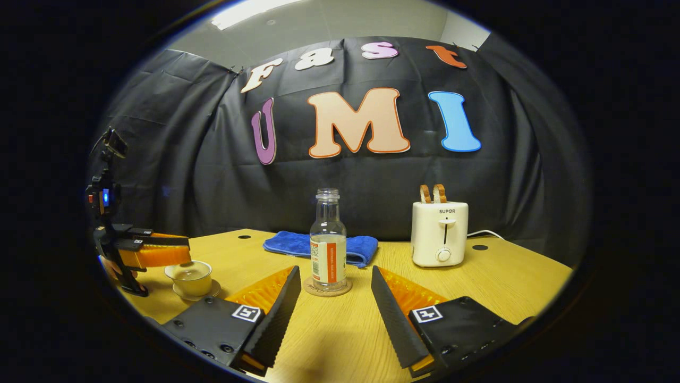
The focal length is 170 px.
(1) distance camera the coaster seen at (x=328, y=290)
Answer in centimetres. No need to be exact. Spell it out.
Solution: Twenty-seven centimetres.
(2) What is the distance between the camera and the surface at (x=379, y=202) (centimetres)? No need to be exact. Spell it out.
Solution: Fifty-seven centimetres.
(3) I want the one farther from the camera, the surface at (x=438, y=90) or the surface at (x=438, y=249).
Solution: The surface at (x=438, y=90).
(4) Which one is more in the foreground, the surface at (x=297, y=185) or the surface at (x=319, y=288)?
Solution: The surface at (x=319, y=288).
